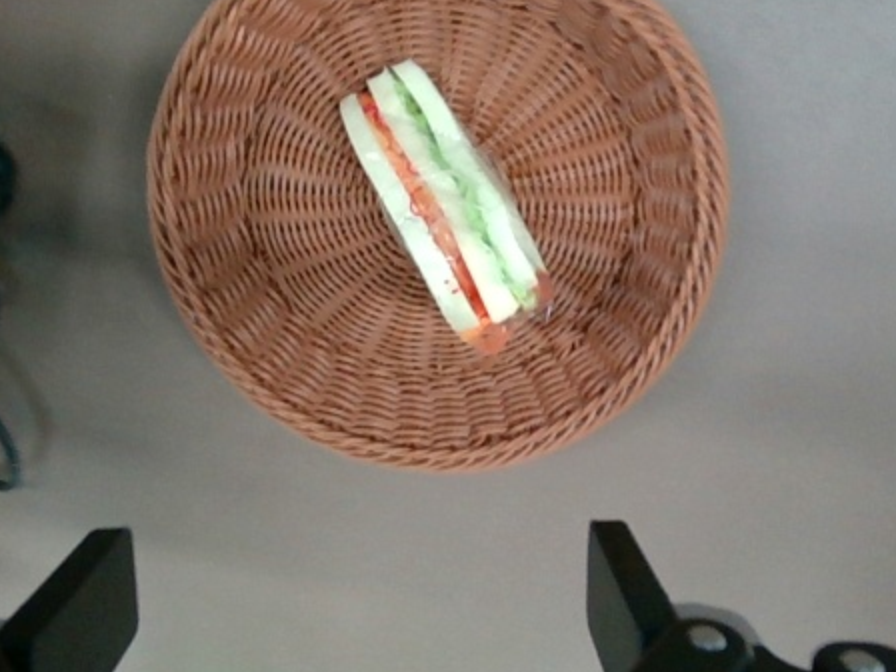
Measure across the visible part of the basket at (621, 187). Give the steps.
Real span ≈ 28.9 cm
Edges: (149, 187), (727, 187)
Span in the image = 727 - 149 = 578 px
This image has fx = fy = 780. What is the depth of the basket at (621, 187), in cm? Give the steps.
Distance = focal length · real span / span in the image = 780 · 28.9 / 578 = 39.0 cm
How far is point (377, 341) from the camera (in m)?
0.463
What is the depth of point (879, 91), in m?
0.418
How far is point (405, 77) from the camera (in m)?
0.386
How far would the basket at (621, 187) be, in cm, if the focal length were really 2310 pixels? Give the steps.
Distance = focal length · real span / span in the image = 2310 · 28.9 / 578 = 115.5 cm
